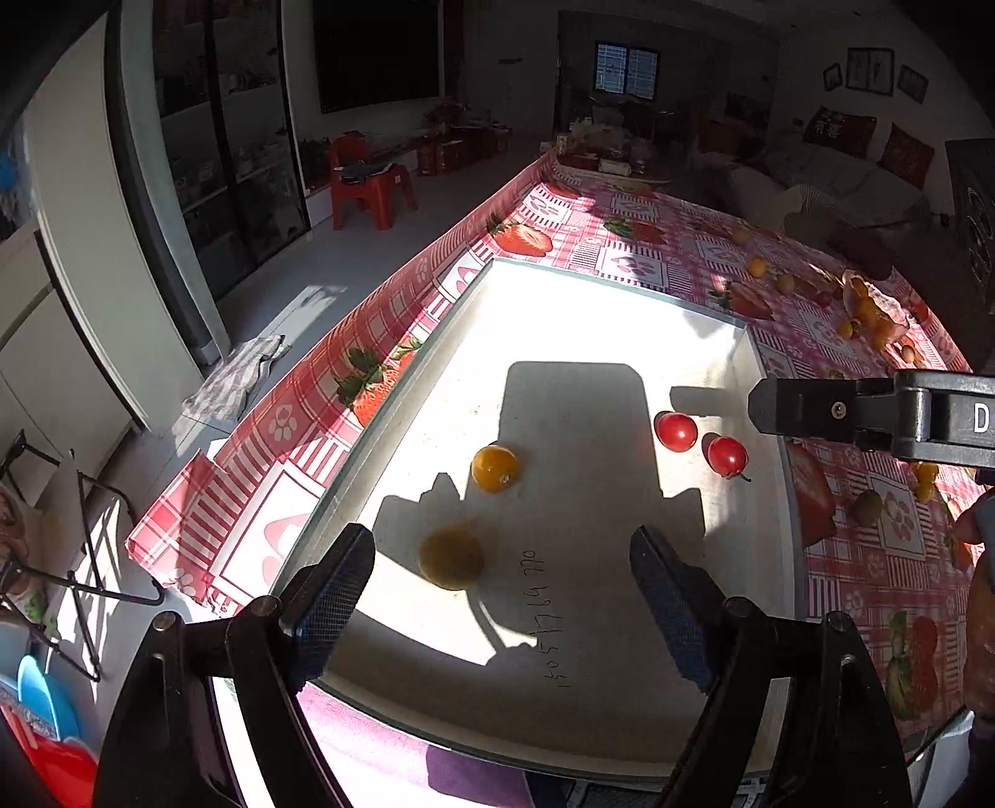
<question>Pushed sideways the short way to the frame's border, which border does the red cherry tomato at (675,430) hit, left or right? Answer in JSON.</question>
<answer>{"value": "right"}</answer>
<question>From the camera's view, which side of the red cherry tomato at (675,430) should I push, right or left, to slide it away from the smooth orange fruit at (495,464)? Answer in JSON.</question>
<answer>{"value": "left"}</answer>
